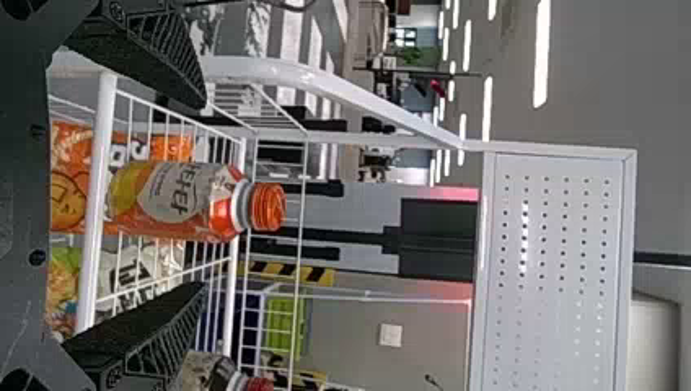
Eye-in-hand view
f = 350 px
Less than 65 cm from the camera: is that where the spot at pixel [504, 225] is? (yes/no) yes
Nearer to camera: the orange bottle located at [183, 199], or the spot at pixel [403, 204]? the orange bottle located at [183, 199]
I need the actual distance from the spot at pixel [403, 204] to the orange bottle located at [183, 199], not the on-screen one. ~129.3 cm
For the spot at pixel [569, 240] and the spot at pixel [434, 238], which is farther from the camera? the spot at pixel [434, 238]
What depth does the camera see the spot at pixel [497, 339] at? ~46.4 cm
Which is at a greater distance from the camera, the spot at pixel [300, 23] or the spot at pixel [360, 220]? the spot at pixel [300, 23]
